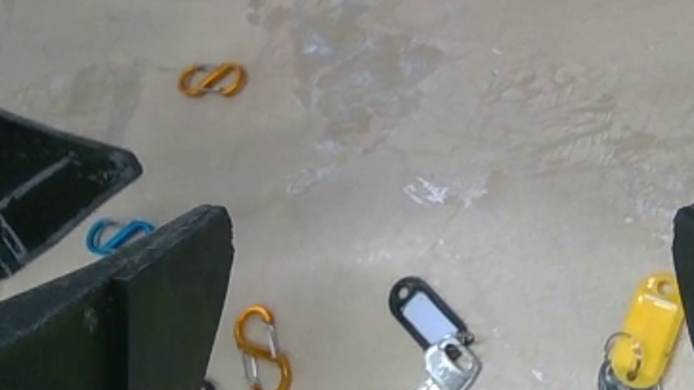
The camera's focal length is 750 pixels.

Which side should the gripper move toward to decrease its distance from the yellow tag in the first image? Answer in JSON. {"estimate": "right"}
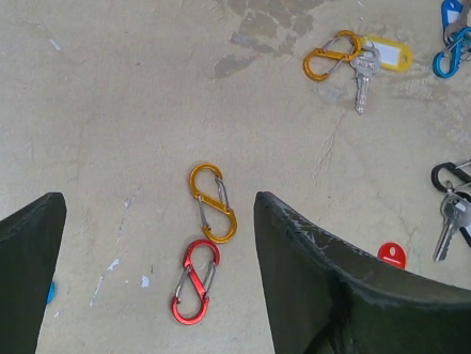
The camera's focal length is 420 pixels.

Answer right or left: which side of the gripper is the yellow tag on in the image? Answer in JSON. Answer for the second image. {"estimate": "right"}
